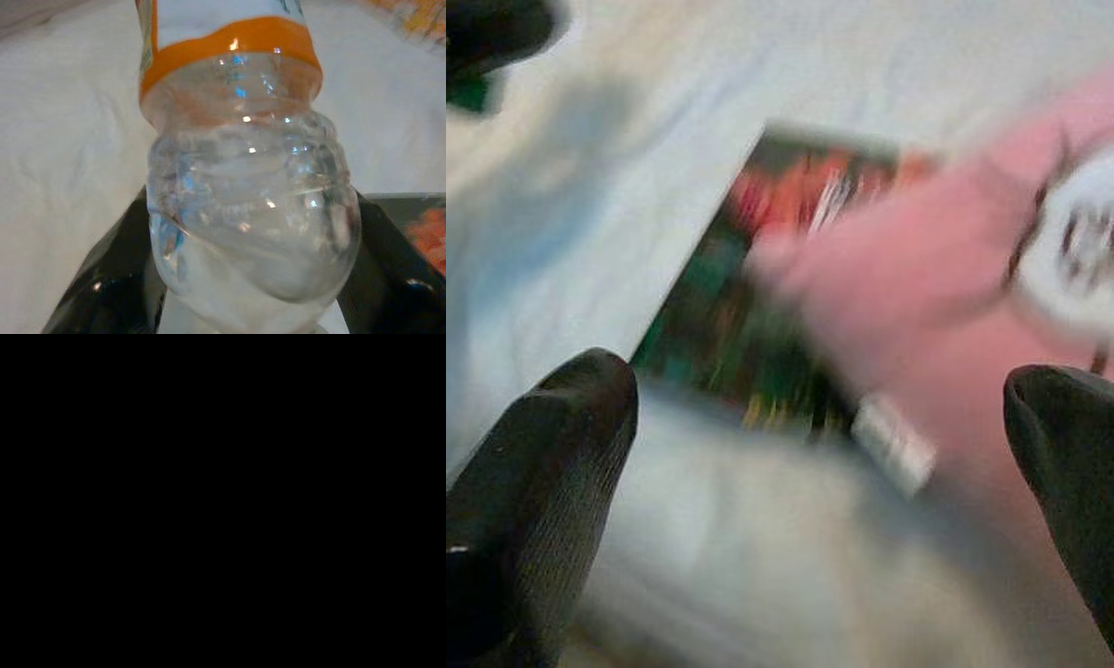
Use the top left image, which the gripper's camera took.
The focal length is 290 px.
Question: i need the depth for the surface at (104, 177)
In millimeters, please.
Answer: I'd say 240 millimeters.

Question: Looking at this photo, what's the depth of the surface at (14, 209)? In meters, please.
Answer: That's 0.209 meters.

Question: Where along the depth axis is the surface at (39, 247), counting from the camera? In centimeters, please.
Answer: That's 18.9 centimeters.

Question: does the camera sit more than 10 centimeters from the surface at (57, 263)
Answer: yes

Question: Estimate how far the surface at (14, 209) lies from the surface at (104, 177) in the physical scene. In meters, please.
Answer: About 0.066 meters.

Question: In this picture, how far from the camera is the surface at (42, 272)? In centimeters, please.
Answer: It's roughly 17.7 centimeters from the lens.

